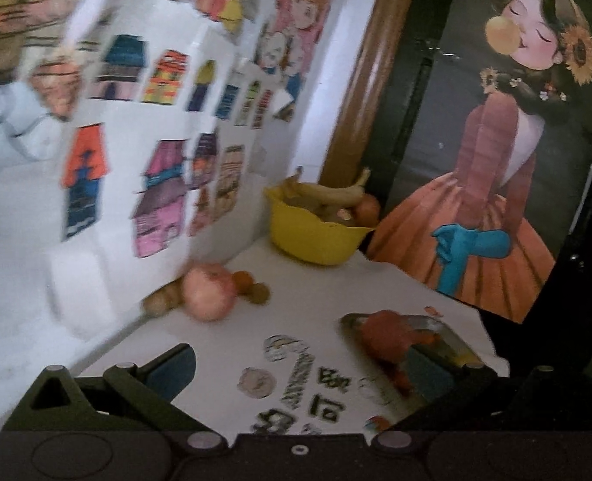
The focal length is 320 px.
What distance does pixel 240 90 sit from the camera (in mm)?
363

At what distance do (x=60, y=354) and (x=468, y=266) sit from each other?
39.09 inches

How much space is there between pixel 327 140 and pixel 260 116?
27.6cm

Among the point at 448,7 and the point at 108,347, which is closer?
the point at 108,347

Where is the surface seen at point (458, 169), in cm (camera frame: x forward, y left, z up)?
(83.0, -45.8, 21.0)

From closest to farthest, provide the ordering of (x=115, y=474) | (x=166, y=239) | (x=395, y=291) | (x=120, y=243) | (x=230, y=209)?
(x=115, y=474) → (x=120, y=243) → (x=166, y=239) → (x=230, y=209) → (x=395, y=291)

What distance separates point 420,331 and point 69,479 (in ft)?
1.68

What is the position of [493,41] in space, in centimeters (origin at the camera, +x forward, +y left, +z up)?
(69.5, -57.7, 60.9)

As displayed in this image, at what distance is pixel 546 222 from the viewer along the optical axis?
0.79 metres

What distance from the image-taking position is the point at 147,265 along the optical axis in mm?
295

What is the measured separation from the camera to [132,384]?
0.08 meters

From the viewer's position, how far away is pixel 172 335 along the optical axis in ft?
1.03

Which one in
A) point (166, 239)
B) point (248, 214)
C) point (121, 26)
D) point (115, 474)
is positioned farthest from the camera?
point (248, 214)

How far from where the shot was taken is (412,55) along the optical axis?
77.9 cm

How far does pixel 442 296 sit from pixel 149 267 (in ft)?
1.97

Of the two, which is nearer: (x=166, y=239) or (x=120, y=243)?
(x=120, y=243)

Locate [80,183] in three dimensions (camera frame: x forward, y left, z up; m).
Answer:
(0.189, 0.150, 0.043)

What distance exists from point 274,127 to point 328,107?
0.21 meters

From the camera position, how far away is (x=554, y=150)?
72.6cm

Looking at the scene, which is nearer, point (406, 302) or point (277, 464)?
point (277, 464)

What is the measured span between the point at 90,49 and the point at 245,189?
14.25 inches

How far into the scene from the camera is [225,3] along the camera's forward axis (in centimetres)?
24.8

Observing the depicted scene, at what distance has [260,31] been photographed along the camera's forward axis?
34.3cm
